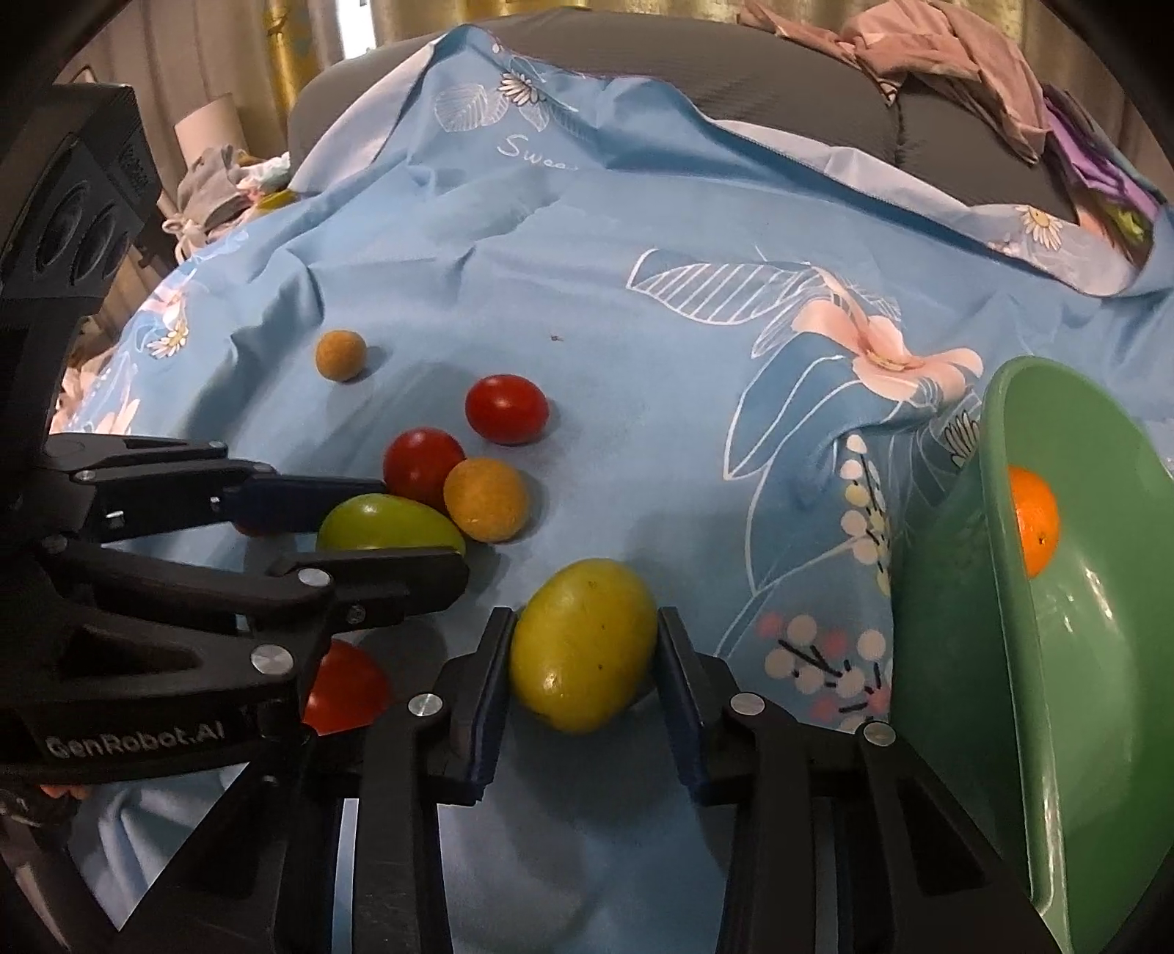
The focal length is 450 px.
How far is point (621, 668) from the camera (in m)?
0.094
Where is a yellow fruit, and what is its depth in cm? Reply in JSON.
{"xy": [582, 654], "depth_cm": 9.2}
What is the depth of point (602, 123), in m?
0.311
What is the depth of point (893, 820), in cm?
4.3
